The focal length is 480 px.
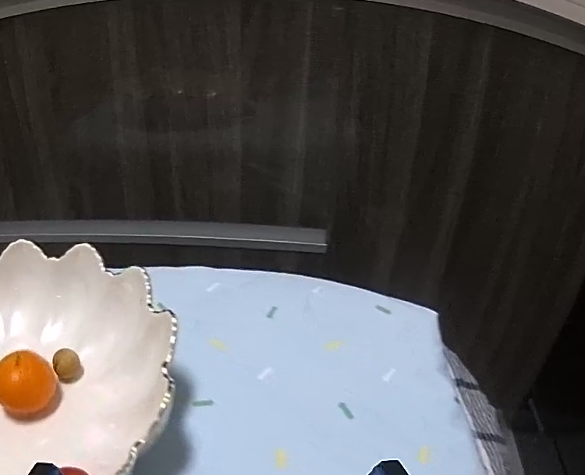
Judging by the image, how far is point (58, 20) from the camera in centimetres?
50.0

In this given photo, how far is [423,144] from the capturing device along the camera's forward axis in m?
0.590

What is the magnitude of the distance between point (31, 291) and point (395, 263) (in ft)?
1.590

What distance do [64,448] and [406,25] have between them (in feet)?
1.777

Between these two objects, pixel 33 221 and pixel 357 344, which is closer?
pixel 357 344

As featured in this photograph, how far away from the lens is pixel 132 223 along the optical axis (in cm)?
64.6

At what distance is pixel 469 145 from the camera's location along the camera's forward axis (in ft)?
1.928

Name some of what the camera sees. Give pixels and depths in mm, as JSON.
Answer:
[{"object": "pale blue patterned cloth", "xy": [311, 395], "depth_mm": 337}]

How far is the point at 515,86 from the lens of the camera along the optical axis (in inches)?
21.42

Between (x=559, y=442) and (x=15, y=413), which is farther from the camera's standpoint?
(x=559, y=442)

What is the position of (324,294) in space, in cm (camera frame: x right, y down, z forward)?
(2.9, 5.1, 43.6)

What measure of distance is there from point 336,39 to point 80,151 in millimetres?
352

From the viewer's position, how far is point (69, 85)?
0.544 meters

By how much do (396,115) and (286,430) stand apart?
409 mm

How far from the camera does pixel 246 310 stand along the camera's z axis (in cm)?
41.3

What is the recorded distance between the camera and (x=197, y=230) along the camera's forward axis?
2.122ft

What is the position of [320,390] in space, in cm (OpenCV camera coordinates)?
(2.2, 11.1, 34.1)
